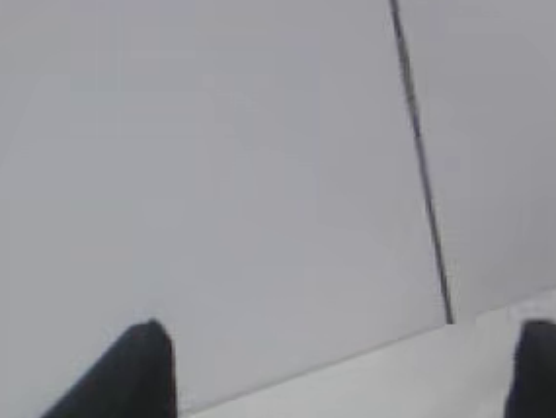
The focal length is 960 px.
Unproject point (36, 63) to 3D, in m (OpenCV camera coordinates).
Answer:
(-0.100, -0.061, 0.401)

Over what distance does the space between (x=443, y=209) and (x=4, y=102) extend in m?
0.22

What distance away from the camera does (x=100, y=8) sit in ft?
1.28

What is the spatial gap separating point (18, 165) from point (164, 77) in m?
0.08

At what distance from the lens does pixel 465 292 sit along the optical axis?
1.752 feet

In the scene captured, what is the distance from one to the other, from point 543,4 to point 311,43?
0.356 feet

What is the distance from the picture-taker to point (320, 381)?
0.55 m

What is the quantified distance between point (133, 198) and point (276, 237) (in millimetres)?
75

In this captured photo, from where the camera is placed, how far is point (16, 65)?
0.40 metres

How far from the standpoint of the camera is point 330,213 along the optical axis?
0.48 m

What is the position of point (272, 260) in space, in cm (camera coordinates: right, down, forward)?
(-0.3, 2.6, 48.9)

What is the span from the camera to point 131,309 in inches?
19.29

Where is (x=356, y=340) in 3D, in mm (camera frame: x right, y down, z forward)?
(44, 74, 543)

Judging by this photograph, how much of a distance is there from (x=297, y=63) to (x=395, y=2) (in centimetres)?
5.0

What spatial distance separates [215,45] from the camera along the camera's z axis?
1.335 feet

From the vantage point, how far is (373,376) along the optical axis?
1.790 feet

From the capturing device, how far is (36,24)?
15.39 inches

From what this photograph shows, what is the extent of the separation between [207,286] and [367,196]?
93 millimetres
